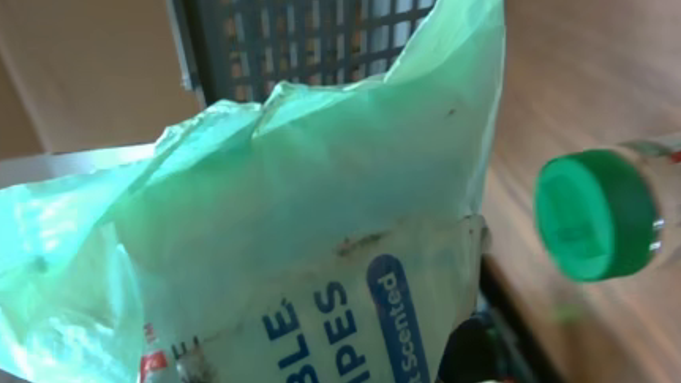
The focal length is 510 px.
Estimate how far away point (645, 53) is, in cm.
29.7
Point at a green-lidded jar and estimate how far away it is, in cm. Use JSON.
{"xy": [648, 204], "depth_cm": 23.0}
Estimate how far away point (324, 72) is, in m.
0.493
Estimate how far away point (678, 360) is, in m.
0.312
